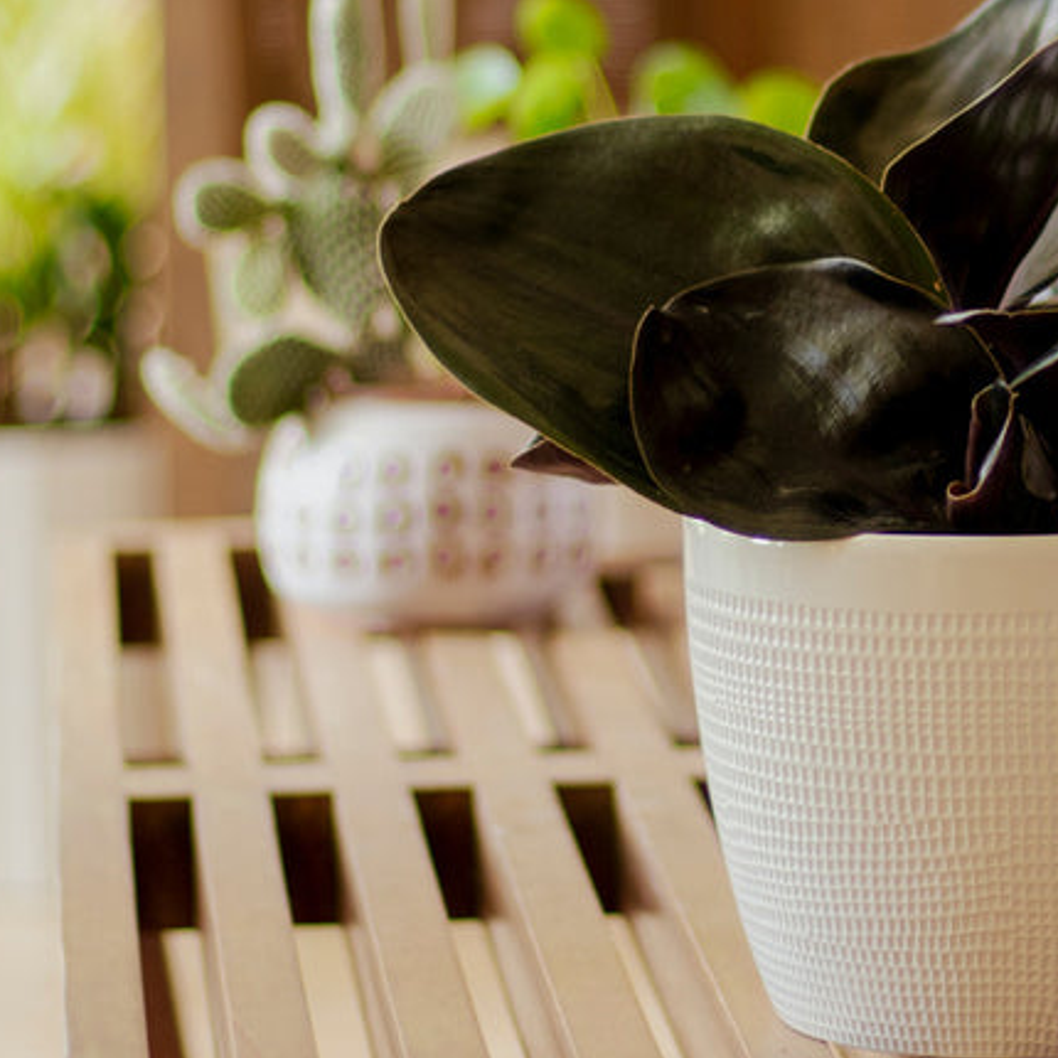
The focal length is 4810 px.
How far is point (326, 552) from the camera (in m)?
1.458
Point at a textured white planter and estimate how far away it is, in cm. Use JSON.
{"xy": [1034, 768], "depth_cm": 109.8}
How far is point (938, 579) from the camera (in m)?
1.092
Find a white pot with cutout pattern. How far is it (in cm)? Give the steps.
Location: (417, 513)
Endpoints: (257, 483), (594, 547)
Size in pixels = sqrt((594 - 257)^2 + (547 - 483)^2) = 343 px
Actual size ≈ 10.5 cm
Depth = focal length * actual size / size in pixels = 4810 * 10.5 / 343 = 147.2 cm
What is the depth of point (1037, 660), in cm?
109.4
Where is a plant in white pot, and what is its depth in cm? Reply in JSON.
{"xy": [975, 490], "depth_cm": 109.5}
